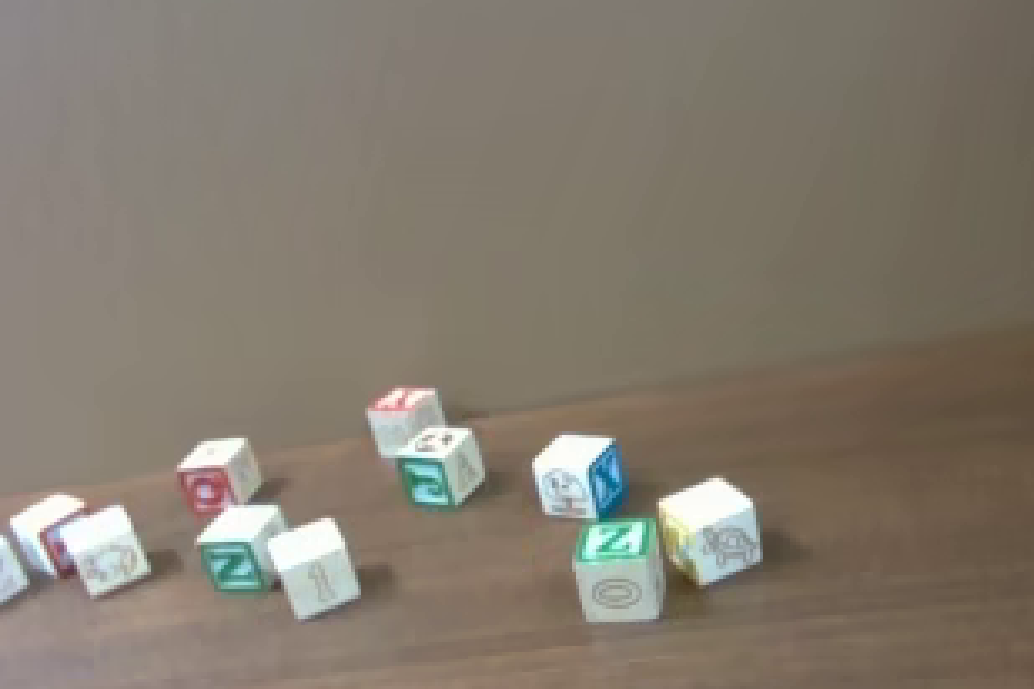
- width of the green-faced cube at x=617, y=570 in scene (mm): 35
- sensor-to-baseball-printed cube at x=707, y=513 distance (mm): 446
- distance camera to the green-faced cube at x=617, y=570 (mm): 430
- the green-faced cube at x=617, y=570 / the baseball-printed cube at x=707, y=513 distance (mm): 46
